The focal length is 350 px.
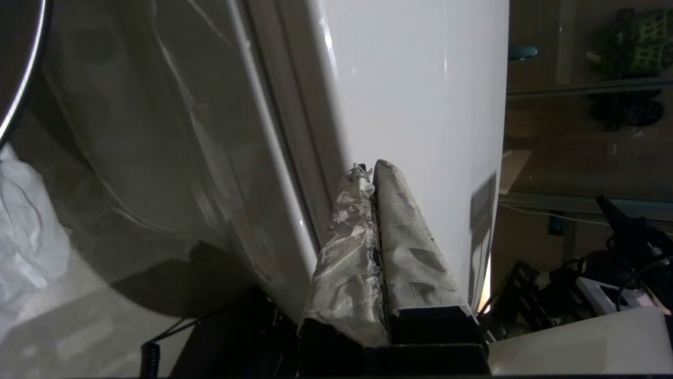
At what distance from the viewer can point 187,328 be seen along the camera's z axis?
0.610m

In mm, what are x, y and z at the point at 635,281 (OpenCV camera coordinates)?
(529, 162, 603)

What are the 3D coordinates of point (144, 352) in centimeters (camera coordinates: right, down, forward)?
(-31.1, 26.3, 55.3)

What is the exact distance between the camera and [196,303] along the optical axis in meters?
0.629

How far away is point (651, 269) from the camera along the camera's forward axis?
1.943ft

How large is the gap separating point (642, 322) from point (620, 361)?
5.7 cm

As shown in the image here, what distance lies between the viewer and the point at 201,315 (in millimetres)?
632

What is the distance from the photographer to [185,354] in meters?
0.603

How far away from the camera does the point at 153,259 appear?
58.3cm

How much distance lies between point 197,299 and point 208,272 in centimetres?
5.3

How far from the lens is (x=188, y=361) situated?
0.606 metres

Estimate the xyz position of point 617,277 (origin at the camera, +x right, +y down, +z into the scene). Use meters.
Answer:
(0.513, 0.160, 0.622)

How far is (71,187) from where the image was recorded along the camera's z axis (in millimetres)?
505

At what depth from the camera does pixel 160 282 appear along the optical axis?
0.585 metres
